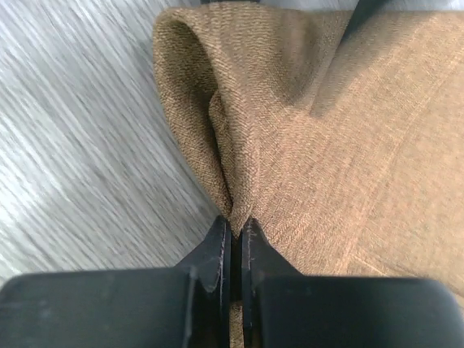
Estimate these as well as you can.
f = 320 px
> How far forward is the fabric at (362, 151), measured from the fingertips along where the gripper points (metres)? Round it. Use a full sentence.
The gripper's remaining advance to be level with the fabric at (362, 151) is 0.05 metres.
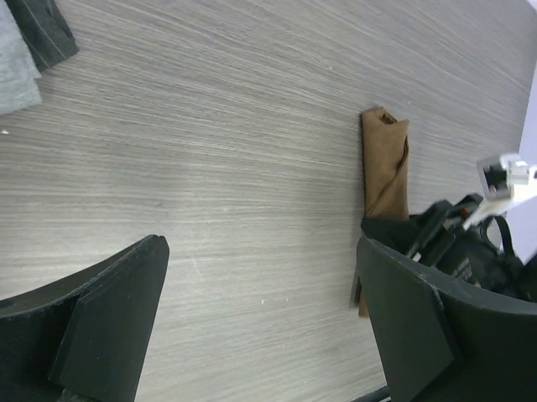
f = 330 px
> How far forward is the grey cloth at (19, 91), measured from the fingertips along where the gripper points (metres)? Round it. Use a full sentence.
The gripper's remaining advance to be level with the grey cloth at (19, 91) is 0.09 metres.
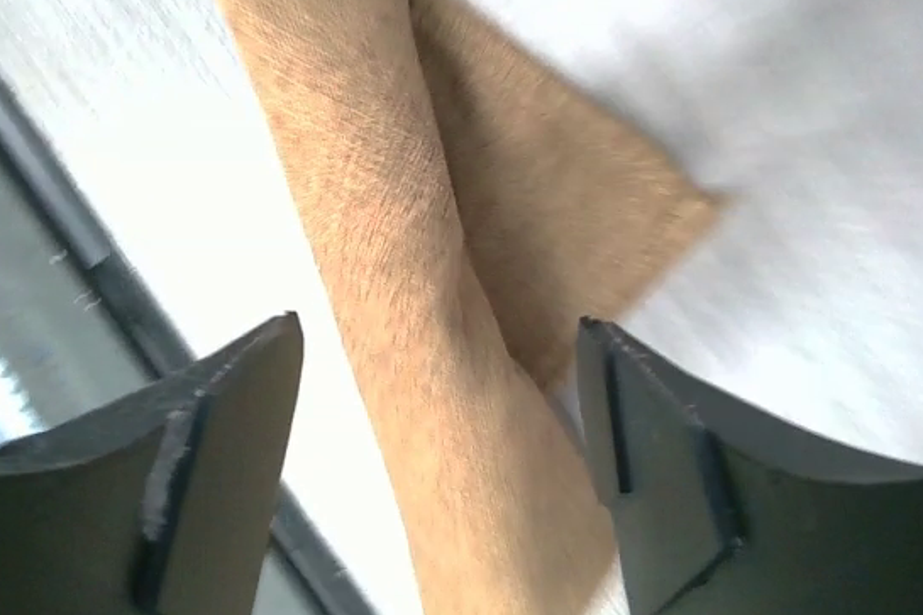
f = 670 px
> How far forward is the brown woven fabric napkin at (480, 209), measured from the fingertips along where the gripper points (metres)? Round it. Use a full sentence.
The gripper's remaining advance to be level with the brown woven fabric napkin at (480, 209) is 0.07 metres.
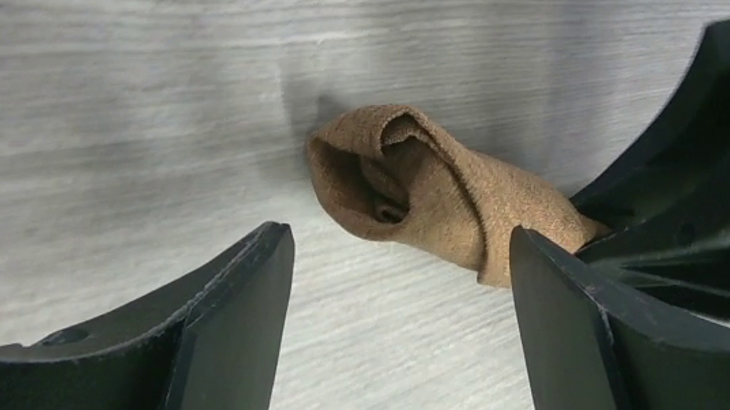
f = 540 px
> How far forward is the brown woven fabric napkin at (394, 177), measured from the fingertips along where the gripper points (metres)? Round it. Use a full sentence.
The gripper's remaining advance to be level with the brown woven fabric napkin at (394, 177) is 0.04 metres.
